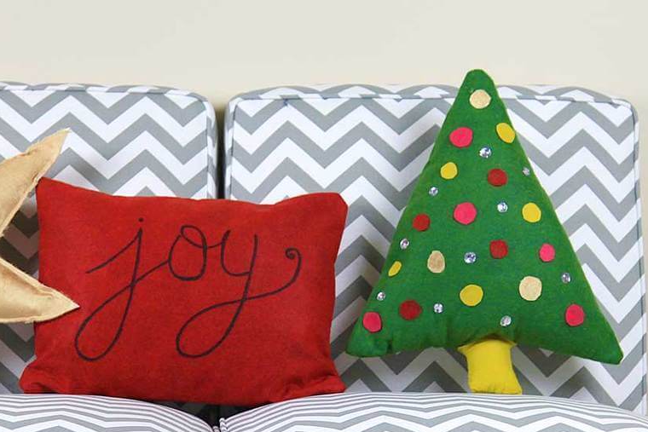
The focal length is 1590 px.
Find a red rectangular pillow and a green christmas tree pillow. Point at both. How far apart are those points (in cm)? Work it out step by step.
Red rectangular pillow: pixel (187, 296), depth ~ 195.3 cm
Green christmas tree pillow: pixel (480, 258), depth ~ 197.2 cm
Gap across the image ~ 36.7 cm
Depth gap = 197.2 - 195.3 = 1.9 cm
Straight-line distance = sqrt(gap across the image**2 + depth gap**2) = sqrt(36.7**2 + 1.9**2) = 36.7 cm
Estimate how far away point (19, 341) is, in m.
2.079
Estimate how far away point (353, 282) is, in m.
2.116
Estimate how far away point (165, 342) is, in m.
1.939
